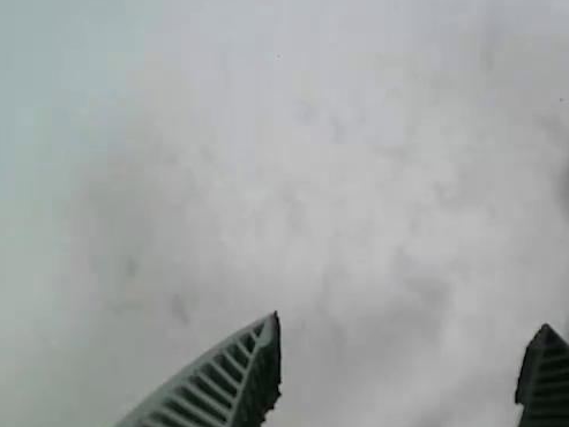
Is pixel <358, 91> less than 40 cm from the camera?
yes
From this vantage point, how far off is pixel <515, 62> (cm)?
17.7 cm
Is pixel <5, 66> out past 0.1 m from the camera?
yes
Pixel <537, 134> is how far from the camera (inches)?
6.6 in
